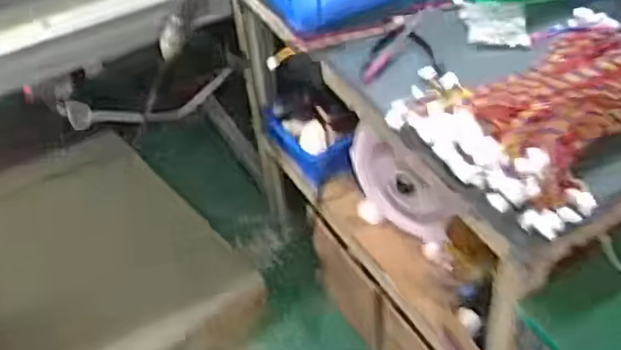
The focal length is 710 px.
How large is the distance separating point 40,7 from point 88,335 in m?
0.859

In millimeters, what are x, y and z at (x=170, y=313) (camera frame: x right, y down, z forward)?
(-348, 343, 1799)

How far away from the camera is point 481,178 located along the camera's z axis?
34.85 inches

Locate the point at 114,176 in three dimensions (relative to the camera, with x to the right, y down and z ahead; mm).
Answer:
(-480, 3, 1754)

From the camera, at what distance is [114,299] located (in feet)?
5.933

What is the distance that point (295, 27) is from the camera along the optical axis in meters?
1.182

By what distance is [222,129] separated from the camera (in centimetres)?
194.5

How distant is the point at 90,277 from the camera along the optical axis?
1.802 metres

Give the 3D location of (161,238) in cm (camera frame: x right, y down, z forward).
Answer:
(-36.9, 15.7, 178.4)

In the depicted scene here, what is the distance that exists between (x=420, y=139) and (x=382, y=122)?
0.271 feet

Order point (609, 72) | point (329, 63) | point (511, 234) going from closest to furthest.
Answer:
point (511, 234), point (609, 72), point (329, 63)

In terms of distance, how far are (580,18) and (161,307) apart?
1190 millimetres

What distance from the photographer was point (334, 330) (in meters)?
1.605

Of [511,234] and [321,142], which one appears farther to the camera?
[321,142]

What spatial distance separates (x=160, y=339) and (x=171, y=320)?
7.9 cm

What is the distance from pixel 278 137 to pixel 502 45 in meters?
0.545

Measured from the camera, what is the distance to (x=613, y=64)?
3.207ft

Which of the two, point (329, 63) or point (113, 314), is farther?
point (113, 314)

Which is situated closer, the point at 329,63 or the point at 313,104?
the point at 329,63

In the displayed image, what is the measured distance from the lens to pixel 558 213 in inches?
33.68

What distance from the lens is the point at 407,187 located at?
123.1 centimetres

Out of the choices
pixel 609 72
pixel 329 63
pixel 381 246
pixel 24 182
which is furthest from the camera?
pixel 24 182

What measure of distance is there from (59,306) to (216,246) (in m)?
0.432
